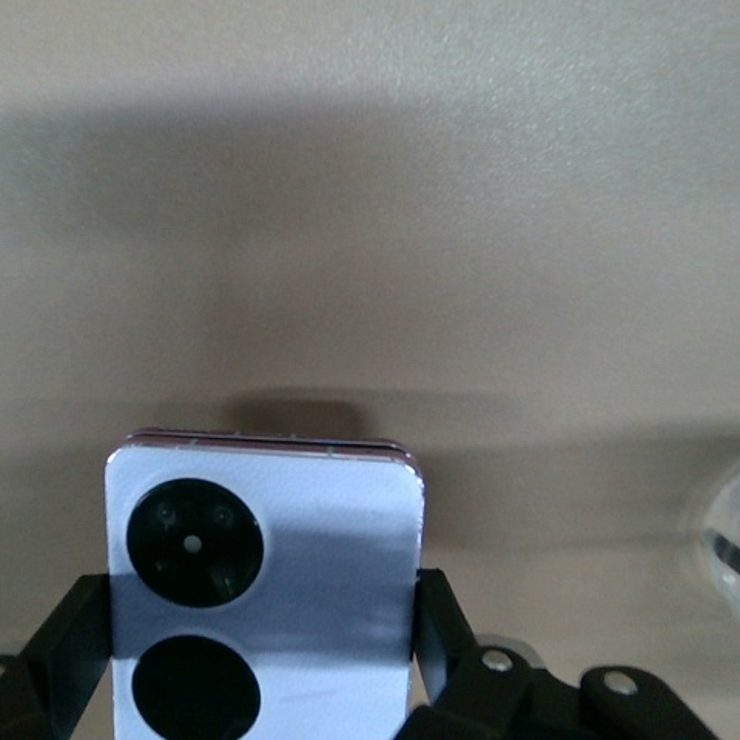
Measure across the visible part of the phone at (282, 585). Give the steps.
Actual size ≈ 7.1 cm
Edges: (111, 585), (413, 585)
Size in the image = 413 - 111 = 302 px
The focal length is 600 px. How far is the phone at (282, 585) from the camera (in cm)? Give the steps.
Distance = focal length · actual size / size in the image = 600 · 7.1 / 302 = 14.1 cm
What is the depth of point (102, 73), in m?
0.145
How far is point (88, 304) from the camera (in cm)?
16.7
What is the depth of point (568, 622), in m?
0.195
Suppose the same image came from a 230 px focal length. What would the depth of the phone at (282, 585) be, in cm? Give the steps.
Distance = focal length · actual size / size in the image = 230 · 7.1 / 302 = 5.4 cm
